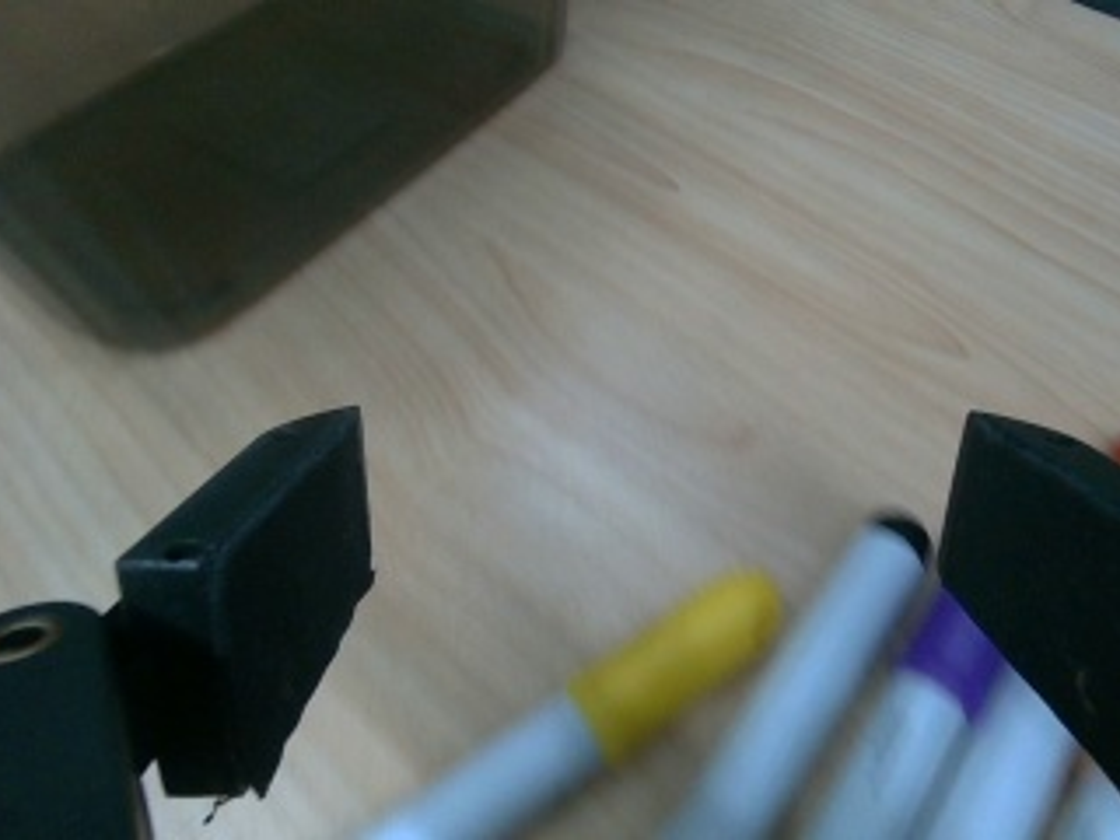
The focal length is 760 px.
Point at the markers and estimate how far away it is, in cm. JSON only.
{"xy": [820, 698], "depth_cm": 14.2}
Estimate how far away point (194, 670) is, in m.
0.06
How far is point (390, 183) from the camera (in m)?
0.24
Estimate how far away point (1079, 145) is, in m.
0.25
